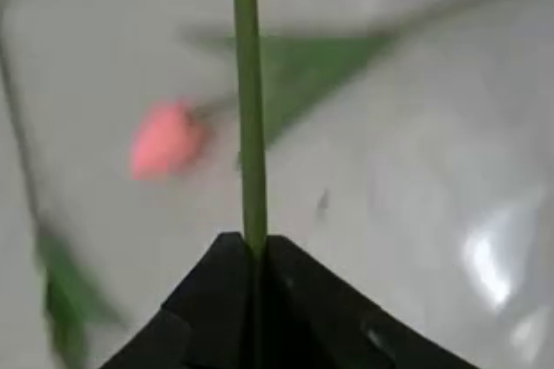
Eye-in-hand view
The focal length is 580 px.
Width of the pink tulip located at (170,139) please. In inches, please.
Answer: 1.3
